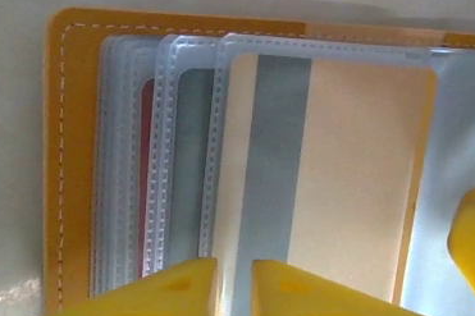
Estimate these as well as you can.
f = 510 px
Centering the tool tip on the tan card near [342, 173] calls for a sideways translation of 2.7 cm right.
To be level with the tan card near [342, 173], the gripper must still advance 3.5 cm.
